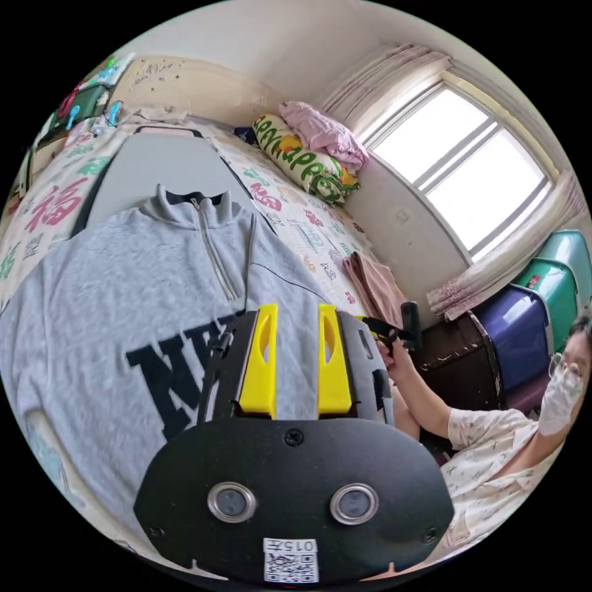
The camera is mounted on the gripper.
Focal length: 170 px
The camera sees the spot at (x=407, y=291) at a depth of 133 cm.
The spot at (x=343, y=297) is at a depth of 60 cm.
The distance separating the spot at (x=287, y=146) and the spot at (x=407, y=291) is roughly 155 cm.
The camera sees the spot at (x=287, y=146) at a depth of 102 cm.
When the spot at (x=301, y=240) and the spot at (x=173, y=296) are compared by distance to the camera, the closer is the spot at (x=173, y=296).
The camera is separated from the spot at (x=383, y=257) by 142 cm.
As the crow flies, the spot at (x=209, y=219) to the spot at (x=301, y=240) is 36 cm.
